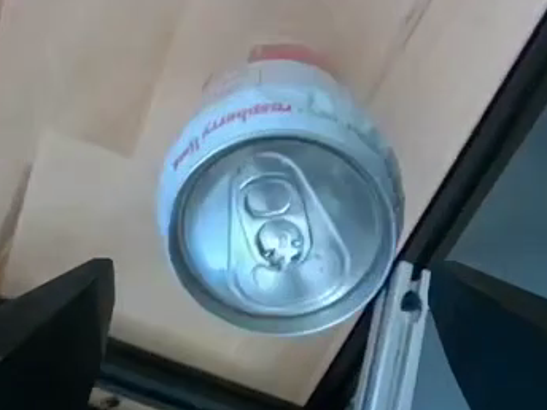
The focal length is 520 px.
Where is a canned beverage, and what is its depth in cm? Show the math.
Position in the image: (279, 197)
Endpoints: (199, 113), (364, 304)
Apparent span = √((364 - 199)² + (304 - 113)²) = 252 px
True span ≈ 6.2 cm
Distance = focal length × true span / apparent span = 520 × 6.2 / 252 = 12.8 cm
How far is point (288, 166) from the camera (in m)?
0.117
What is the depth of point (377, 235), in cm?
12.2
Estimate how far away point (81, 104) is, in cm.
24.0
